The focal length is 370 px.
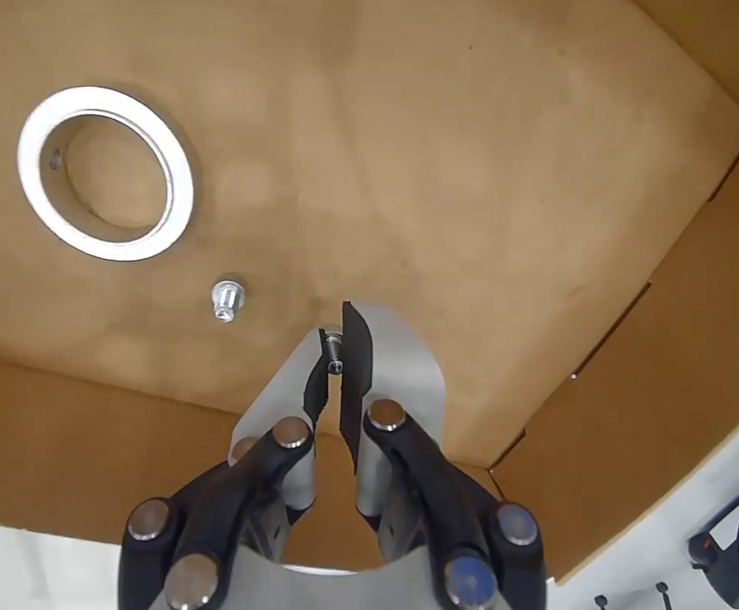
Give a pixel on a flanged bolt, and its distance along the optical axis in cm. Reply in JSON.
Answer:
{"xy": [224, 298], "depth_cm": 13.6}

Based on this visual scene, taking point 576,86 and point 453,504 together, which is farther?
point 576,86

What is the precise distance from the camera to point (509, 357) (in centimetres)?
18.4

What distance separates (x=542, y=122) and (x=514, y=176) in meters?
0.021

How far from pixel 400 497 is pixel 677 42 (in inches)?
6.83

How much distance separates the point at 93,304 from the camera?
13.5 cm

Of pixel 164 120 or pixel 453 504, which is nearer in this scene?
pixel 453 504

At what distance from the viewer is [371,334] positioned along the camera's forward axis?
4.10 inches

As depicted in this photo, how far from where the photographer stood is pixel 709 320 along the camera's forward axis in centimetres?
15.2

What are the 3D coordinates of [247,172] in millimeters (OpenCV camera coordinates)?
(-43, -44, 125)

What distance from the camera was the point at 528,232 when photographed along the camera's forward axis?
0.156m

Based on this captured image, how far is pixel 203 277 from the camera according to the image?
139 mm

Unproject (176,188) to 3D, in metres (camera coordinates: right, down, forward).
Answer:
(-0.063, -0.037, 0.116)

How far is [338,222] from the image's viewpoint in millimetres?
139

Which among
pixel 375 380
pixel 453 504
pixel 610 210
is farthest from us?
pixel 610 210

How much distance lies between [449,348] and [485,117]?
0.097m

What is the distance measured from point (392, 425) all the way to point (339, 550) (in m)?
0.096

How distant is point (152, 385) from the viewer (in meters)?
0.155
